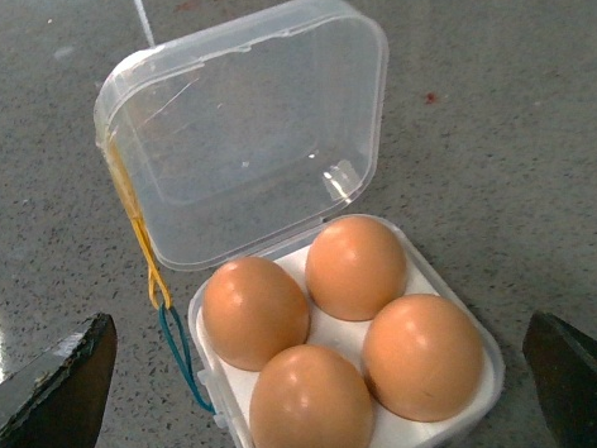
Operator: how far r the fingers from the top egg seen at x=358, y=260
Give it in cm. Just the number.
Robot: 9.9
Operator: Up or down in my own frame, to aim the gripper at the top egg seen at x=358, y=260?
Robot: down
